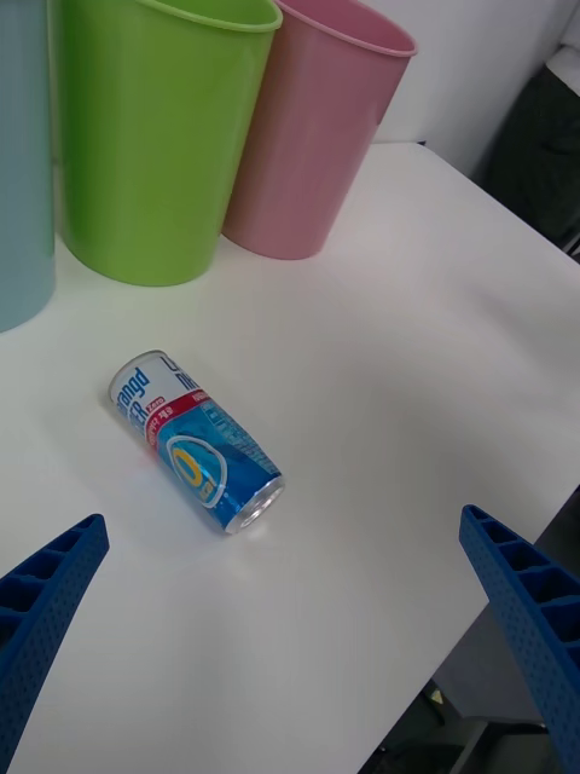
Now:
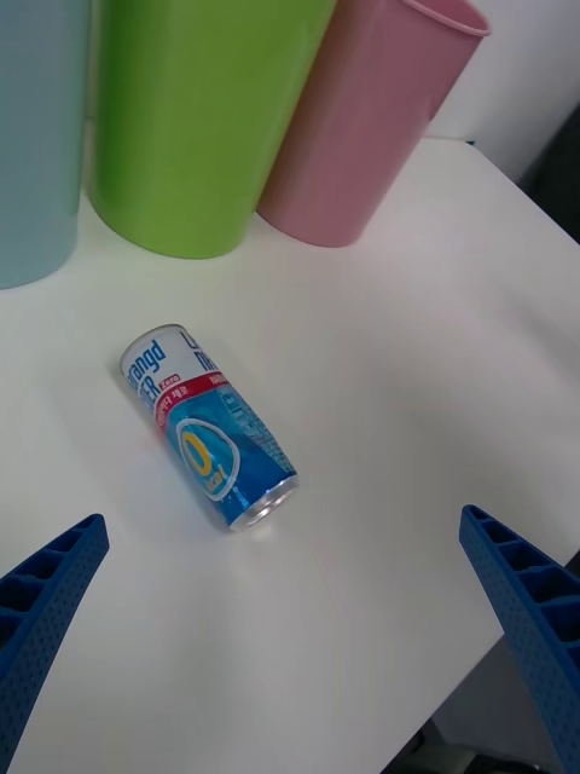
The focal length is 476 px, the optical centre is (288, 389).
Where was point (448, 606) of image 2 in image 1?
[436, 581]
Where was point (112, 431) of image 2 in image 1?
[108, 455]
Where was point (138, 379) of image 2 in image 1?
[126, 405]
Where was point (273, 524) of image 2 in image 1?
[266, 524]
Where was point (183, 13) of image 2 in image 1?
[132, 70]
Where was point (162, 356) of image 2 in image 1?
[146, 381]
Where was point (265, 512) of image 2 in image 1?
[257, 513]
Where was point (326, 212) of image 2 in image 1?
[288, 228]
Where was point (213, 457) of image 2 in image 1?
[202, 468]
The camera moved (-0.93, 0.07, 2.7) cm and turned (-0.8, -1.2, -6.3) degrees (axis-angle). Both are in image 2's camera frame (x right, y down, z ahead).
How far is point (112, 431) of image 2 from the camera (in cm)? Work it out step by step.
Same point in image 1: (108, 455)
Lens distortion: small
With the camera's turn undone = (108, 455) rotated by (0.8, 1.2, 6.3) degrees = (114, 428)
Parallax in y = 428 - 431 = -3 px, too small to triangulate
Depth ≈ 30.8 cm
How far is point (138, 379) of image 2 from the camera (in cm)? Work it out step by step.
Same point in image 1: (126, 405)
Lens distortion: small
With the camera's turn undone = (126, 405) rotated by (0.8, 1.2, 6.3) degrees = (137, 381)
Parallax in y = 381 - 379 = 2 px, too small to triangulate
Depth ≈ 29.9 cm
